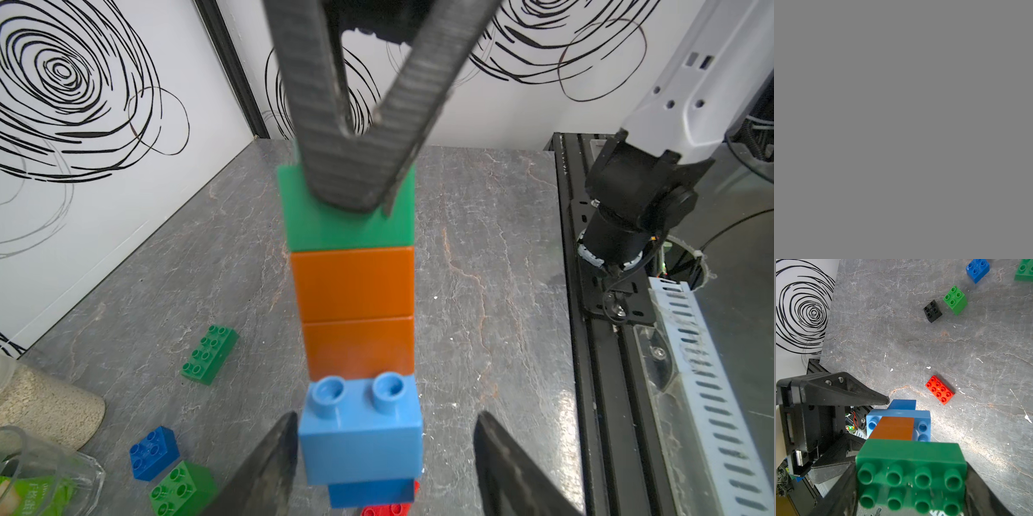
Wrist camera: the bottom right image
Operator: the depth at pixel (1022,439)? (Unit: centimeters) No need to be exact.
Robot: 27 centimeters
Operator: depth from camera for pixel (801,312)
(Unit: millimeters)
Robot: 568 millimeters
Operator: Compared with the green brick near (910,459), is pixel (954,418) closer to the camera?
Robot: no
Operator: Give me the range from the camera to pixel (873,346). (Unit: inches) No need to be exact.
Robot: 18 inches
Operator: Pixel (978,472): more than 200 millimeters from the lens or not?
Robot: yes
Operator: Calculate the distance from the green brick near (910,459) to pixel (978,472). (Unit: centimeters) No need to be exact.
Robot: 31 centimeters
